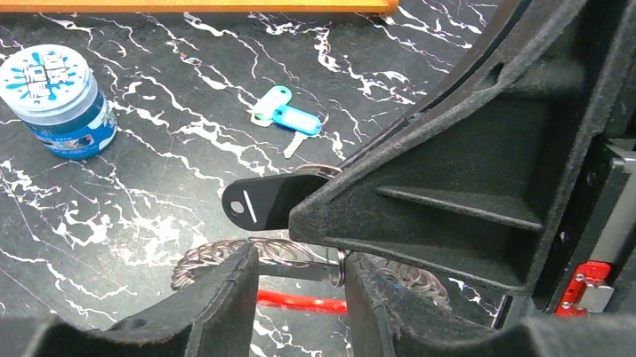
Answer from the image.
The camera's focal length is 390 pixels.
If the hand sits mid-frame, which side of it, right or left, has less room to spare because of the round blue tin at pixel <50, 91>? Left.
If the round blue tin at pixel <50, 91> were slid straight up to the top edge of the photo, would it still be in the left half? Yes.
